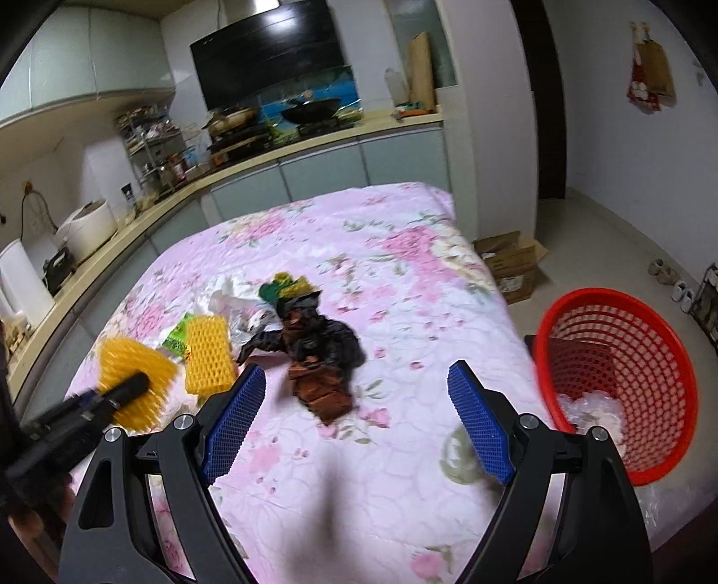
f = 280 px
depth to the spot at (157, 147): 109.1 centimeters.
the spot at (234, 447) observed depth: 7.8 centimeters.
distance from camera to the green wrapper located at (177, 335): 24.4 centimeters.
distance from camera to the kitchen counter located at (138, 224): 69.8 centimeters.
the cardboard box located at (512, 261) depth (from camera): 98.4 centimeters.
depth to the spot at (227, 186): 111.1 centimeters.
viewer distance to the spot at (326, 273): 32.0 centimeters.
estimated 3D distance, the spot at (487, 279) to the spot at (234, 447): 26.5 centimeters.
